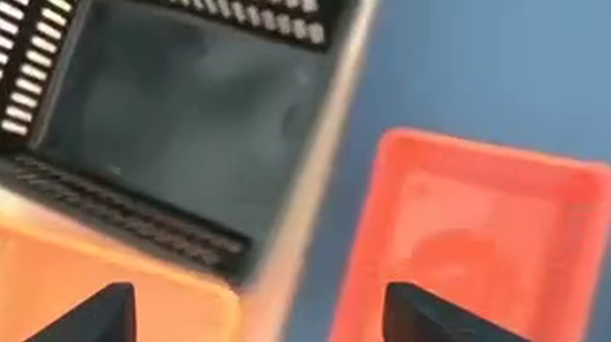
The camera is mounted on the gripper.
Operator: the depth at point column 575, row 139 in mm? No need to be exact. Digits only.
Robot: 400
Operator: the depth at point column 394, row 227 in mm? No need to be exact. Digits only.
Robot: 379
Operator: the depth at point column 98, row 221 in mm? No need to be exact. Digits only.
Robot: 236
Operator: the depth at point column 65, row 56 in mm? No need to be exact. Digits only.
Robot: 304
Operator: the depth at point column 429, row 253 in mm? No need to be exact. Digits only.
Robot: 377
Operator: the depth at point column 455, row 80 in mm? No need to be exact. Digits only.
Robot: 417
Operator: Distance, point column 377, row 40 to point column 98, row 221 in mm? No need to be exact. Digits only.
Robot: 255
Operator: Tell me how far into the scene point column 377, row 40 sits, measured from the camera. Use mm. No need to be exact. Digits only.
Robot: 430
